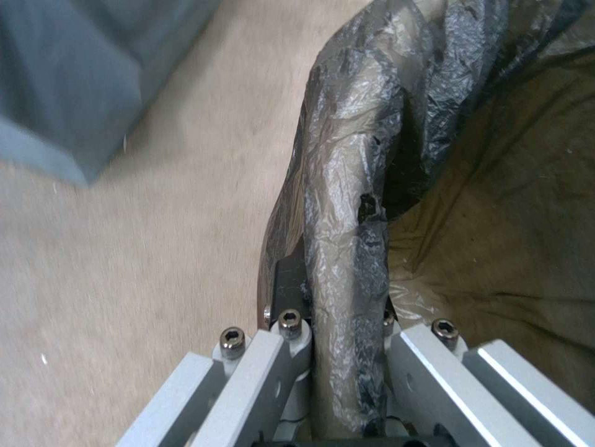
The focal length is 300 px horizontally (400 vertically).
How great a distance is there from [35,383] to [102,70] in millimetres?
326

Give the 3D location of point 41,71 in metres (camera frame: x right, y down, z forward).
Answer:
(-0.317, -0.146, 0.378)

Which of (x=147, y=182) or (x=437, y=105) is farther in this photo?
(x=147, y=182)

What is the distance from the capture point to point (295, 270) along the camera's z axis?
0.13m

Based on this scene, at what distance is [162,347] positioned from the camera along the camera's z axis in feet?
1.42

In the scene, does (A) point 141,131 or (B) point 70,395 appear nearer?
(B) point 70,395

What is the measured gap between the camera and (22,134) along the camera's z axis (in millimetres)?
434

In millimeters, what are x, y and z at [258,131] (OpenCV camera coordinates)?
(-78, -153, 653)

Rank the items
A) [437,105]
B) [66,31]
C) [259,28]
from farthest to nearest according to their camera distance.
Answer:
[259,28], [66,31], [437,105]

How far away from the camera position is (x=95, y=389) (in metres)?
0.40

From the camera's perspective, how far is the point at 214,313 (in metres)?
0.46

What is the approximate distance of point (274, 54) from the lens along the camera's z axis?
781mm

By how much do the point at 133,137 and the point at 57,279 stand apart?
0.24 m

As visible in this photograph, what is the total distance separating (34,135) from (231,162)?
30.1 cm

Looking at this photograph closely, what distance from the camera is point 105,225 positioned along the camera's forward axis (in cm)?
50.3

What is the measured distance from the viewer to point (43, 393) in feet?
1.28

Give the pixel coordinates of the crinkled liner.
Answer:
(353, 187)

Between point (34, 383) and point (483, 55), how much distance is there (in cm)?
53.5
